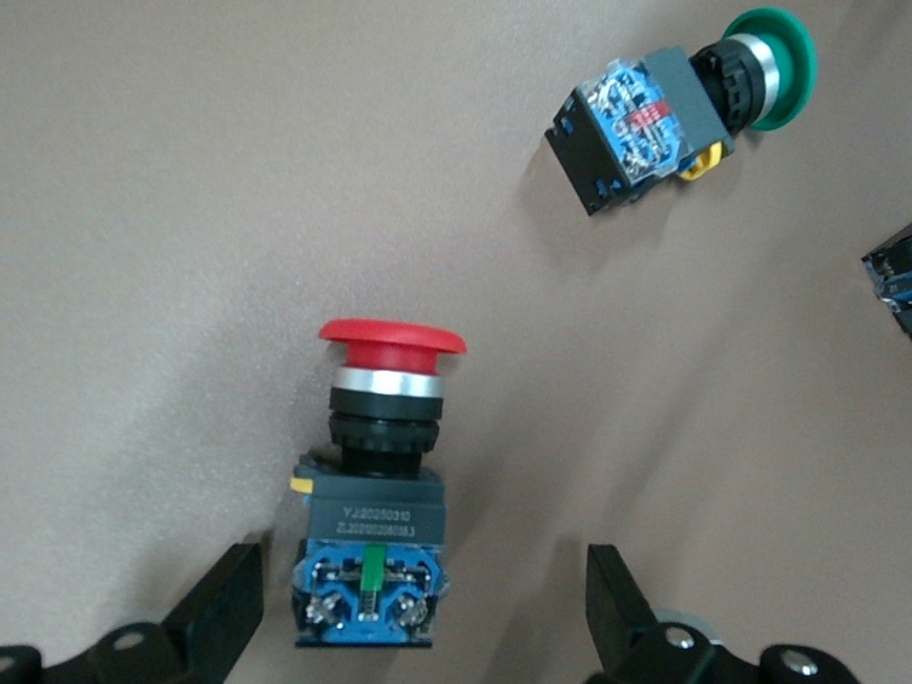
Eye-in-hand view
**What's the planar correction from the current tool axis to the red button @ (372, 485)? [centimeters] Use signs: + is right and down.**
-1, -3

